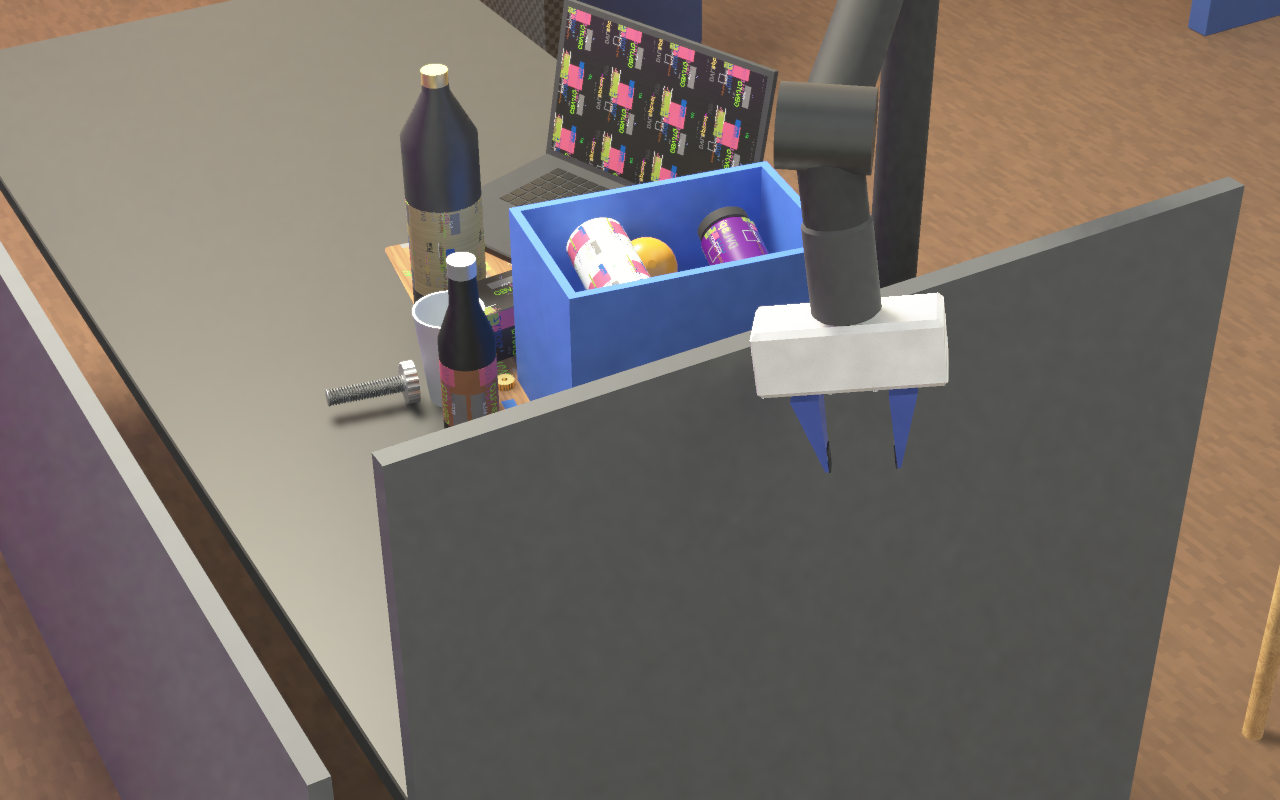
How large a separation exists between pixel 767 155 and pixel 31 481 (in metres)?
2.066

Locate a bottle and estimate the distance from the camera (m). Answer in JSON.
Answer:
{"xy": [466, 348], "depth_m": 2.001}

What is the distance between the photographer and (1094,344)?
5.778ft

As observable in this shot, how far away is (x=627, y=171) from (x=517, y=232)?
0.516 m

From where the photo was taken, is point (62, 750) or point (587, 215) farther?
point (62, 750)

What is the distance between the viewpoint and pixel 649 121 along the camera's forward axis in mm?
2514

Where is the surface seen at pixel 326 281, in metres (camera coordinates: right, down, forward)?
(-0.385, -0.145, 2.394)

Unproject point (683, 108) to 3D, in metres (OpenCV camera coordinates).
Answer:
(0.055, -0.369, 2.472)

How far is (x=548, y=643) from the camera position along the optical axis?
1.592 metres

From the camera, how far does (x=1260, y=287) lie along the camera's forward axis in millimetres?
3684

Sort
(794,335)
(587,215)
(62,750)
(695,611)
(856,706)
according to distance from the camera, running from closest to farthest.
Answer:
(794,335) < (695,611) < (856,706) < (587,215) < (62,750)

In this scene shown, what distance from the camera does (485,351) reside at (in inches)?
79.20

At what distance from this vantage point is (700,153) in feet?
8.109

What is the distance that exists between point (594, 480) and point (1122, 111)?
3072mm

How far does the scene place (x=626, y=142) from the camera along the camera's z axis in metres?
2.548

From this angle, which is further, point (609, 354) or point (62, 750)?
point (62, 750)

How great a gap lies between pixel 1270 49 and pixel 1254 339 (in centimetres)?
131.3

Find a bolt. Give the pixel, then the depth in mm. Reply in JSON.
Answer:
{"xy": [380, 387], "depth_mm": 2147}

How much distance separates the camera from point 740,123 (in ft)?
7.935
